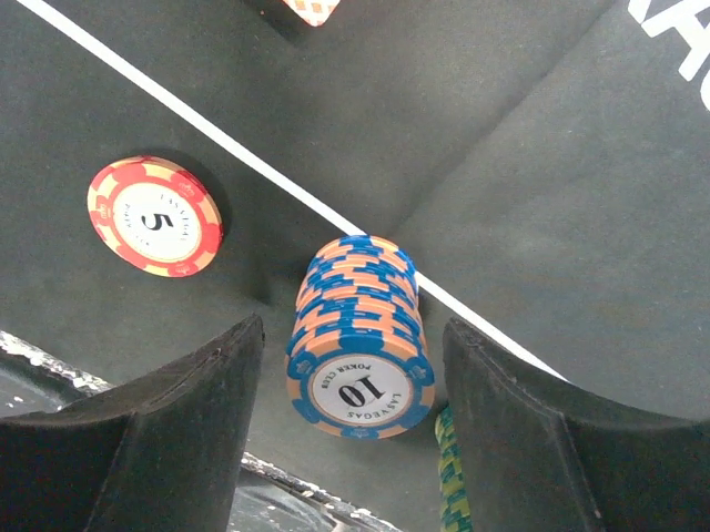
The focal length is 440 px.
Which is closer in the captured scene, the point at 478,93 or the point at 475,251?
the point at 478,93

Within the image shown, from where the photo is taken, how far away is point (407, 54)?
117mm

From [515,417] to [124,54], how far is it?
0.444 feet

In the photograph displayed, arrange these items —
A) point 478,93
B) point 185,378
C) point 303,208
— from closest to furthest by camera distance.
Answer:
point 185,378 → point 478,93 → point 303,208

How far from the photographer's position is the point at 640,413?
7.1 centimetres

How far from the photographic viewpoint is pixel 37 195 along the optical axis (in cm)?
14.6

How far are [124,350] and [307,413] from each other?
0.104m

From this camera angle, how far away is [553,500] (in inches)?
2.64

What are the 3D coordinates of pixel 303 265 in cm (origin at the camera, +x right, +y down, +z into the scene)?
(-1.9, -0.2, 15.5)

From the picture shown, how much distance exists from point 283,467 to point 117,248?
139mm

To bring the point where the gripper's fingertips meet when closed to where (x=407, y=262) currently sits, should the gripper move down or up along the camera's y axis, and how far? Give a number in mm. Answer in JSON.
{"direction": "up", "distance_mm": 23}

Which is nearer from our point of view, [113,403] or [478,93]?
[113,403]

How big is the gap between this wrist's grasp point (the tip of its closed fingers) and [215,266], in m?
0.054

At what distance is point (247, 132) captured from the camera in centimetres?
13.0

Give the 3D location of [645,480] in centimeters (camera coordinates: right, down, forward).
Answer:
(3.4, 2.5, 5.0)

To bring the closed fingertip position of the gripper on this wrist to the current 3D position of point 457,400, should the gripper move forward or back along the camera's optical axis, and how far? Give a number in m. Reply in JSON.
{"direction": "back", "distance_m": 0.022}

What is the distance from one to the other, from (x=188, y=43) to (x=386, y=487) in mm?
215

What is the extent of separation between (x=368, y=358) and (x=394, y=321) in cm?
1.2

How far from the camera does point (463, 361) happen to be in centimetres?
12.1

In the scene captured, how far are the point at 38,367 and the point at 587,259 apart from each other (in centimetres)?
24.9

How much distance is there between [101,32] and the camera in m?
0.118

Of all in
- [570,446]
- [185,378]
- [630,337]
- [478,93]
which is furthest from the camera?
[630,337]

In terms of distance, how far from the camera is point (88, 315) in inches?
6.82

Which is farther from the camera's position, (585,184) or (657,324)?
(657,324)

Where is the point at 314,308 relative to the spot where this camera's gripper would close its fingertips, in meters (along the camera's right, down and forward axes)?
(-0.010, -0.009, -0.026)

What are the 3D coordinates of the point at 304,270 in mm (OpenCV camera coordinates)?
(-18, 0, 156)

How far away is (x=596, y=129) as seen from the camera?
0.124 meters
